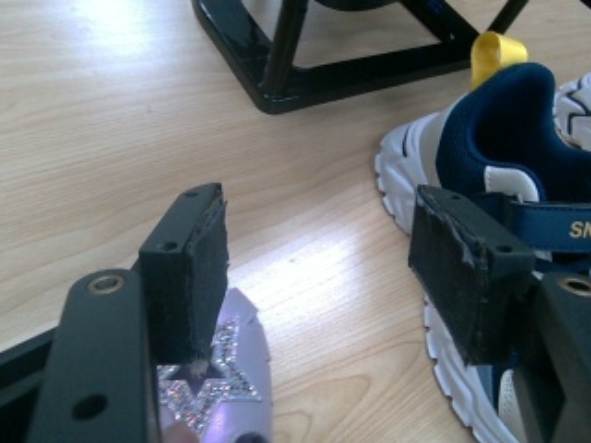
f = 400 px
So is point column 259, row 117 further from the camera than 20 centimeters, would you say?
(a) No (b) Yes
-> b
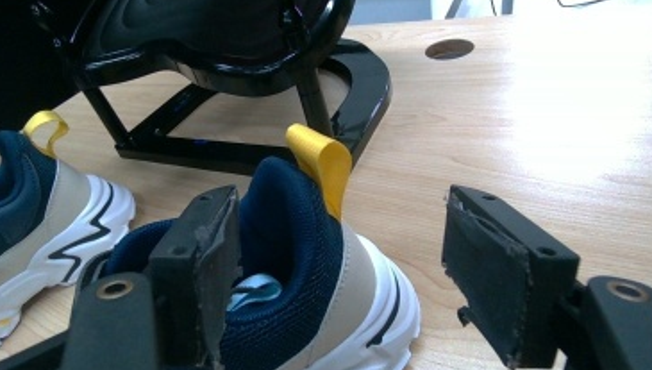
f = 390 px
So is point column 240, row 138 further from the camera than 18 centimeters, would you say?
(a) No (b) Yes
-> b
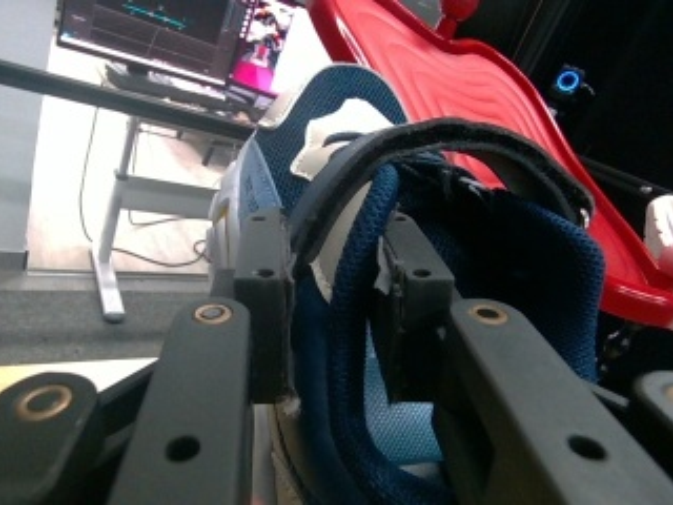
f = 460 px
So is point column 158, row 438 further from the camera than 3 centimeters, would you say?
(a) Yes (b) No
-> a
